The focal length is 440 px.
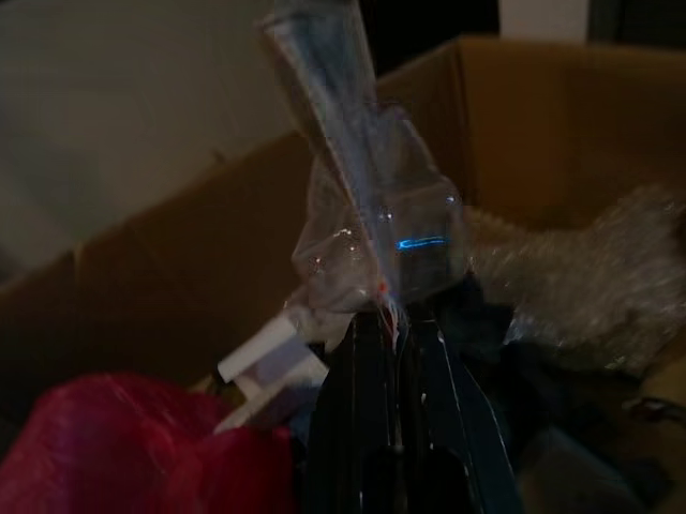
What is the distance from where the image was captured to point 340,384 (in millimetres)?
77

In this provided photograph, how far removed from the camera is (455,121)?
404mm

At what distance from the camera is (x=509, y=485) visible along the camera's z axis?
0.201ft

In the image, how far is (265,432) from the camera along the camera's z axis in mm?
171

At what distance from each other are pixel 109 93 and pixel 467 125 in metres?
0.73

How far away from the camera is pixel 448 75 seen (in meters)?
0.38

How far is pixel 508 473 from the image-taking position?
62mm

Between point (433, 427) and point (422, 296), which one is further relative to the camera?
point (422, 296)

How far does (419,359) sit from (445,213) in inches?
1.86

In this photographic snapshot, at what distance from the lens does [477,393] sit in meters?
0.07

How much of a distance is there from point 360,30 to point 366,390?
0.259 feet

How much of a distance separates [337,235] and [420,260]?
0.080 ft

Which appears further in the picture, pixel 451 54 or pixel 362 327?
pixel 451 54

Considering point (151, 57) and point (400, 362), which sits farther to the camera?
point (151, 57)

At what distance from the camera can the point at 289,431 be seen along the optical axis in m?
0.18

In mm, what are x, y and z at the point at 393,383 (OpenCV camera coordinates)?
(8, 23, 76)

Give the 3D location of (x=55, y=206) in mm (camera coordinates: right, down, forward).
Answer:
(-581, -96, 855)
